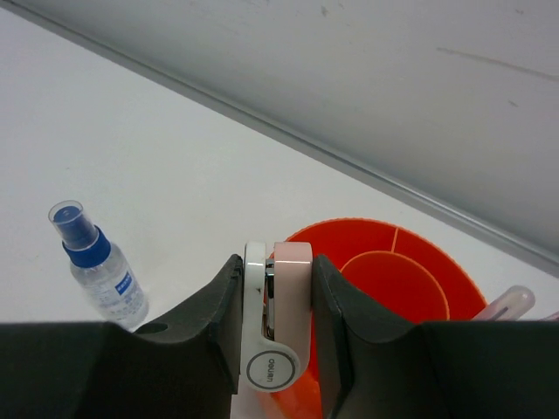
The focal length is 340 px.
Prompt: Work out which of the surface at (x=160, y=263) and the white-and-pink case at (x=278, y=324) is closer to the camera. Use a full sentence.
Response: Measured from the camera, the closer of the surface at (x=160, y=263) and the white-and-pink case at (x=278, y=324) is the white-and-pink case at (x=278, y=324).

Prompt: Work out which of the surface at (x=489, y=281) and the surface at (x=85, y=334) is closer to the camera. Use a full sentence.
Response: Measured from the camera, the closer of the surface at (x=489, y=281) and the surface at (x=85, y=334) is the surface at (x=85, y=334).

Prompt: Work out which of the surface at (x=452, y=74) and the surface at (x=193, y=17) is closer to the camera. Use a full sentence.
Response: Measured from the camera, the closer of the surface at (x=452, y=74) and the surface at (x=193, y=17) is the surface at (x=452, y=74).

Prompt: Work out which of the surface at (x=27, y=208) and the surface at (x=48, y=30) is closer to the camera. Use a full sentence.
Response: Measured from the camera, the closer of the surface at (x=27, y=208) and the surface at (x=48, y=30) is the surface at (x=27, y=208).

